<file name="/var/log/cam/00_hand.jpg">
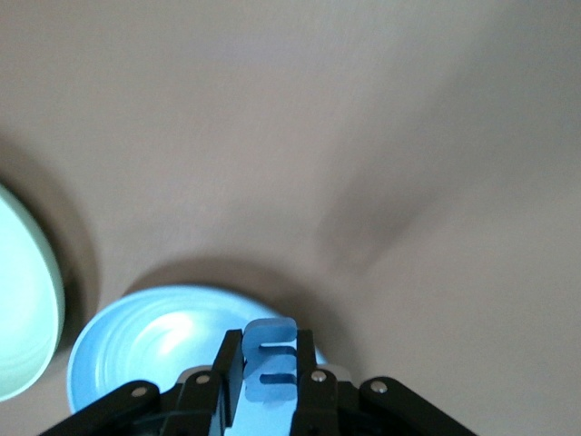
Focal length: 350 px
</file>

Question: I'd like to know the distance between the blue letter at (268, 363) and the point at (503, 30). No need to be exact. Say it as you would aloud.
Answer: One hundred ninety-eight millimetres.

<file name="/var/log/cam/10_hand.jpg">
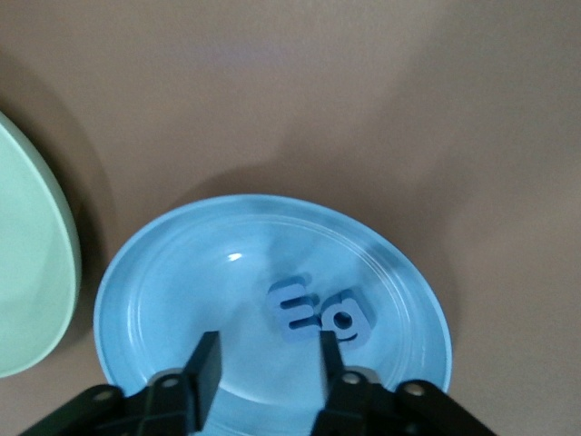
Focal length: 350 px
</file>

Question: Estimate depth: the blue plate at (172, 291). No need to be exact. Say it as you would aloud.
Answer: Two hundred five millimetres.

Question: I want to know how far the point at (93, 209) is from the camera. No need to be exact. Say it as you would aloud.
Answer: Two hundred two millimetres.

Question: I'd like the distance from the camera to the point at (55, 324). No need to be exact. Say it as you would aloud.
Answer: Two hundred two millimetres.

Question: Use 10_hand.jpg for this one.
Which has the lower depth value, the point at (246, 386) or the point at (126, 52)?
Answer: The point at (126, 52).

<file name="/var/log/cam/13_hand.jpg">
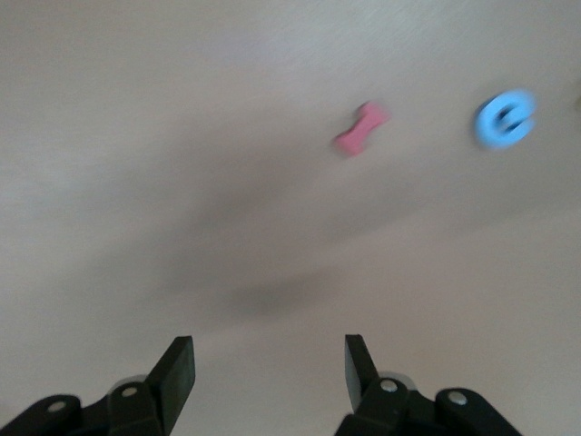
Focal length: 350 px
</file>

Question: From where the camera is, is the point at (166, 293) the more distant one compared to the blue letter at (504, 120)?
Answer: Yes.

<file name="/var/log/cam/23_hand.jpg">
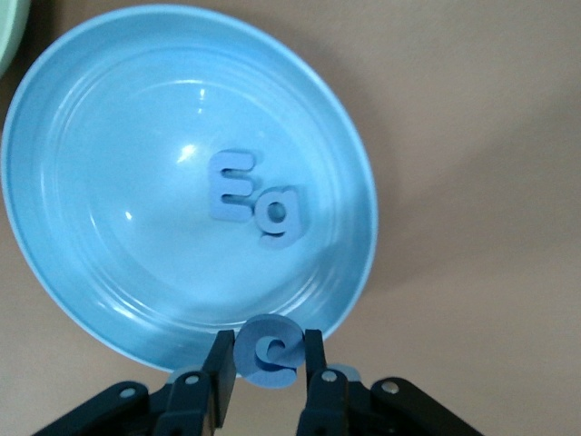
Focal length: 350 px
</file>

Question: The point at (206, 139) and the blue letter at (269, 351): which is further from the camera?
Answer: The point at (206, 139).

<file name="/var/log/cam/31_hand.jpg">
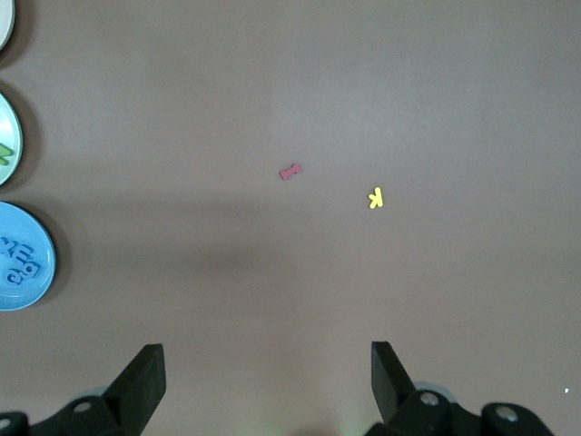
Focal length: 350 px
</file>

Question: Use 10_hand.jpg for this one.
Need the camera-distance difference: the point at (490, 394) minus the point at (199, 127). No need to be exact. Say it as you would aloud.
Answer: Thirty-seven millimetres.

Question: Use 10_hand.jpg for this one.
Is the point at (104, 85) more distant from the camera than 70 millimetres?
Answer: Yes.

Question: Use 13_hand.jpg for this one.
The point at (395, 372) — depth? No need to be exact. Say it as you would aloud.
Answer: Two hundred ninety-five millimetres.

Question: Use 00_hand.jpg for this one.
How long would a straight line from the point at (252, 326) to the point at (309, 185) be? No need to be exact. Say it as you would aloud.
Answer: Ninety-eight millimetres.

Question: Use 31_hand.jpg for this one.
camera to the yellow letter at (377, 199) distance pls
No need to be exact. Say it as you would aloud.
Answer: Five hundred ninety-five millimetres.

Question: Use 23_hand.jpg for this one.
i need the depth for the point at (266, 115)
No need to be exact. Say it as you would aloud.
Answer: One hundred seventy-six millimetres.

